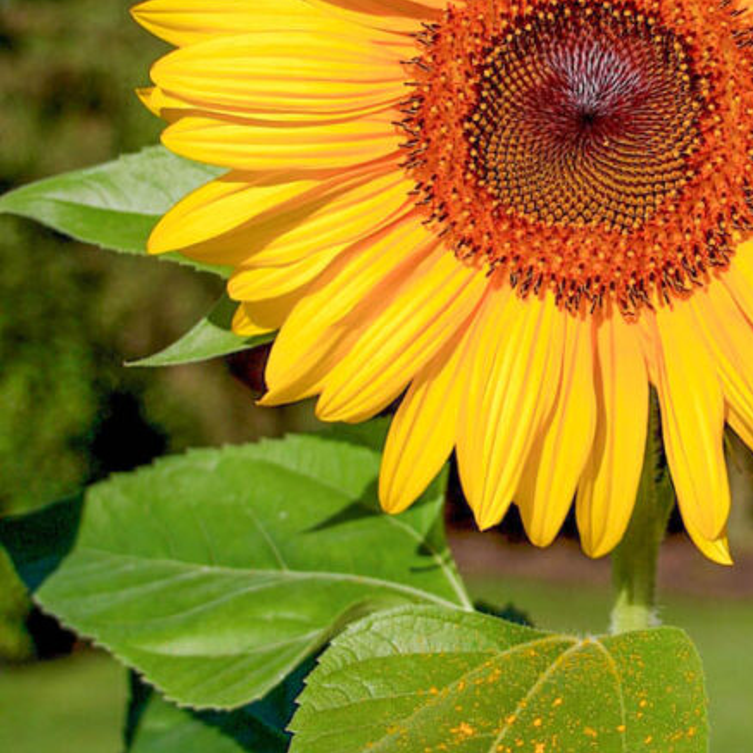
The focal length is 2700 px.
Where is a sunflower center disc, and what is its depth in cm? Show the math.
Pixel: (595, 121)
Opposite edges: (457, 2), (736, 242)
Size in the image = √((736 - 457)² + (242 - 2)²) = 368 px
Physical size ≈ 7.0 cm
Distance from the camera = focal length · physical size / size in the image = 2700 · 7.0 / 368 = 51.4 cm
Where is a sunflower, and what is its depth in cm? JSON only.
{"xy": [602, 112], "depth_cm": 53.3}
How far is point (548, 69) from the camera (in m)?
0.53
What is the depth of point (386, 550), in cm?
57.4
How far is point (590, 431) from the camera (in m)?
0.51
